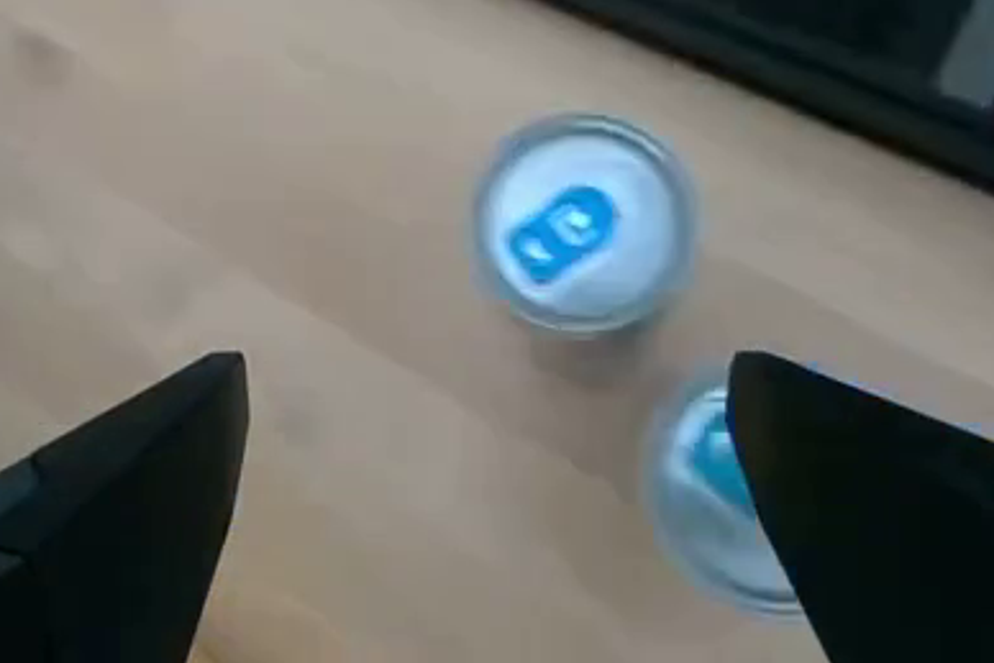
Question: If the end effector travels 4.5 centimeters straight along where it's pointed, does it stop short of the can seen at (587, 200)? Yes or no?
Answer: yes

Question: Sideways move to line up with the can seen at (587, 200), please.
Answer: right: 3.0 centimeters

